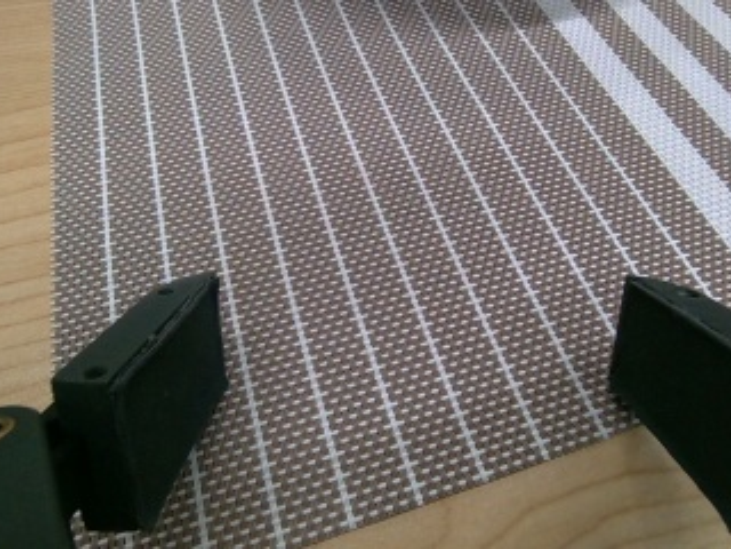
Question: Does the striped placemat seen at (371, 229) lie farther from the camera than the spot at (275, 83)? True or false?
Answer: false

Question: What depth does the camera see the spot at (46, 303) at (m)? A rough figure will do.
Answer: 0.11

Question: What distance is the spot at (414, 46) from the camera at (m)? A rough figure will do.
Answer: 0.15

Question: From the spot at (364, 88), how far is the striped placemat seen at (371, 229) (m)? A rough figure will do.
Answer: 0.05

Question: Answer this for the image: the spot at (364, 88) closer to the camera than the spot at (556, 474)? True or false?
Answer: false

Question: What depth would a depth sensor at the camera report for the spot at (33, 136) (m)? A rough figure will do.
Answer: 0.14

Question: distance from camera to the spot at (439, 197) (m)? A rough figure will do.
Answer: 0.12

